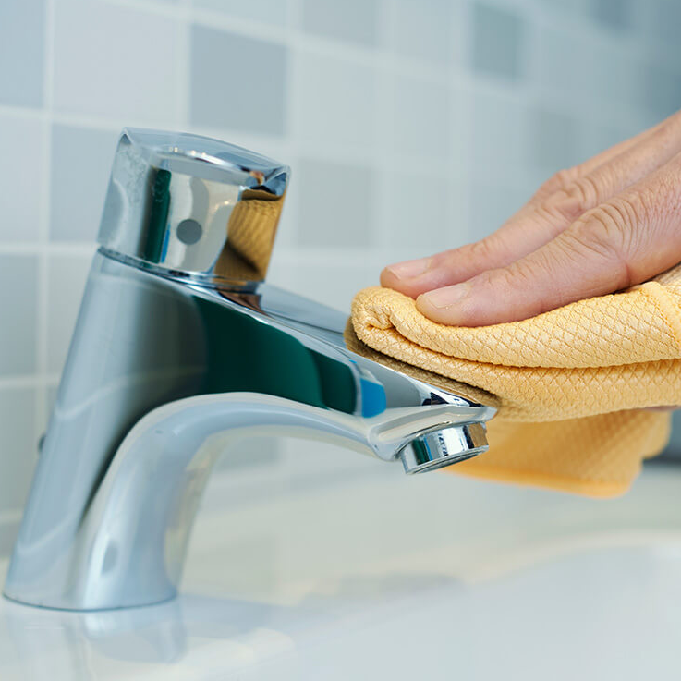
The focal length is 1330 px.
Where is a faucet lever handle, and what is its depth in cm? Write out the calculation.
Pixel: (191, 207)
Edge pixels: (109, 186), (276, 228)
Apparent size = sqrt((276 - 109)^2 + (228 - 186)^2) = 172 px
Real size: about 4.9 cm
Distance = focal length * real size / apparent size = 1330 * 4.9 / 172 = 37.9 cm
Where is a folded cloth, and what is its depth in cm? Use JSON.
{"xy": [576, 371], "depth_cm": 36.9}
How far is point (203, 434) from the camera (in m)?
0.41
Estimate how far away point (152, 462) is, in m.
0.41
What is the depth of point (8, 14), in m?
0.45
